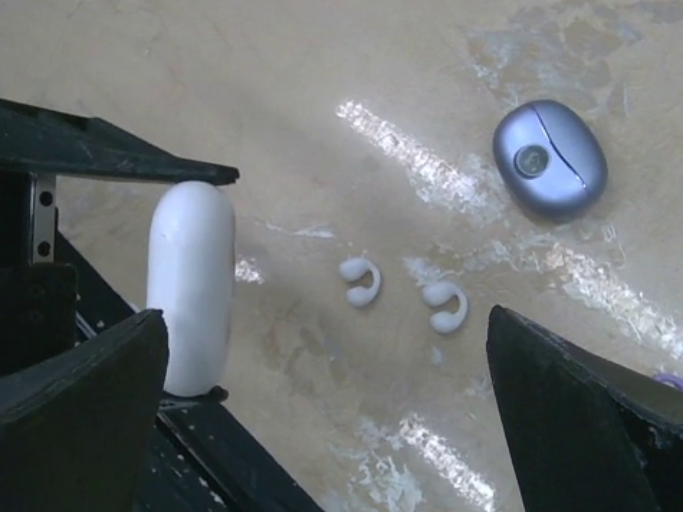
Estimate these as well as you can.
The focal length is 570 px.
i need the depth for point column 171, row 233 167 mm.
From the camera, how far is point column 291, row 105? 363 mm.
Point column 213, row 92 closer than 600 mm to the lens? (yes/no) Yes.
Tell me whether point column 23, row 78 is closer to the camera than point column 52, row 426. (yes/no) No.
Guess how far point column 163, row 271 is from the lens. 169 mm.
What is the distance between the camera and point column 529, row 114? 287 mm.
